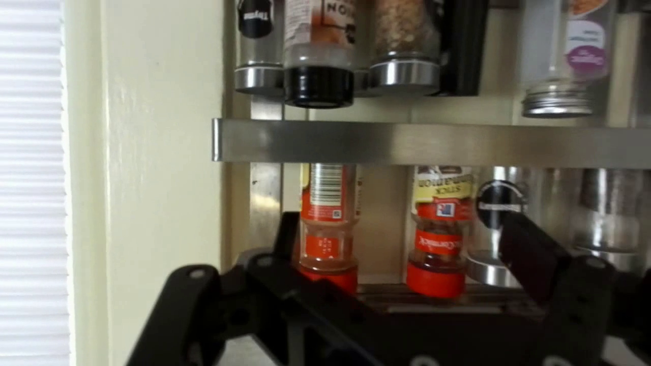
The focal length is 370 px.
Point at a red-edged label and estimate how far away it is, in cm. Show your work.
Pixel: (446, 209)
Edges: (417, 207), (470, 210)
Apparent span = sqrt((470 - 417)^2 + (210 - 207)^2) = 53 px
Real span: about 3.4 cm
Distance = focal length * real span / apparent span = 370 * 3.4 / 53 = 23.7 cm
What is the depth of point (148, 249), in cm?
28.1
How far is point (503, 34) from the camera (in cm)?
28.1
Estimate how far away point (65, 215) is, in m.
0.373
